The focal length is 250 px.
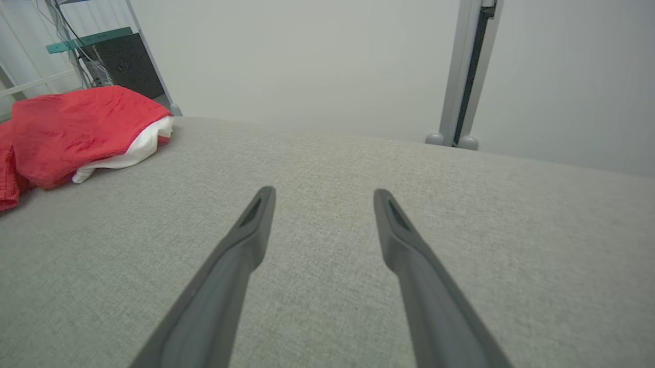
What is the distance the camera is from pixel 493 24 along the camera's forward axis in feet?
1.385

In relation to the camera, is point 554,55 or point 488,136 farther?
point 488,136

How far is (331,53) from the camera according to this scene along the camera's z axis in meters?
0.579

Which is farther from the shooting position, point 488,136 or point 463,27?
point 488,136

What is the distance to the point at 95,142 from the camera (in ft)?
1.013

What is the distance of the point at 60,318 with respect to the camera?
16.0 centimetres

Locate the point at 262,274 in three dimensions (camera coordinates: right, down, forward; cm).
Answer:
(-4.3, 6.4, 17.0)

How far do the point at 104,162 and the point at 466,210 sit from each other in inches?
15.99

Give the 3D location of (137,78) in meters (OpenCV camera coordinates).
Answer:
(-1.354, -0.733, 1.763)

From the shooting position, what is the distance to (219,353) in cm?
5.8

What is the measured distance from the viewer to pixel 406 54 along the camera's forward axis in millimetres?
509

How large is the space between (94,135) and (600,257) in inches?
20.56

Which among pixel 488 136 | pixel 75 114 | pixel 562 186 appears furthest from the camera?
pixel 488 136

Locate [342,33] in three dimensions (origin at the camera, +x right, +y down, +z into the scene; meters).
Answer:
(0.035, -0.320, 0.543)

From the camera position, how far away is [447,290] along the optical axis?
63 mm

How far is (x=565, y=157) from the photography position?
475mm

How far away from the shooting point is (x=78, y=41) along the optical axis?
141.7 centimetres

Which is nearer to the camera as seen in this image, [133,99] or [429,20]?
[133,99]

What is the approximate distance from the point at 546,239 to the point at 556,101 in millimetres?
416

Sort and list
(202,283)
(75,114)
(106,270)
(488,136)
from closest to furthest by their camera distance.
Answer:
(202,283) < (106,270) < (75,114) < (488,136)

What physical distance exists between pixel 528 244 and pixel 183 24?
94.6 centimetres

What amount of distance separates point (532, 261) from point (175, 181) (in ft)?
1.085

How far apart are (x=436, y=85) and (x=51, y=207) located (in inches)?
24.90
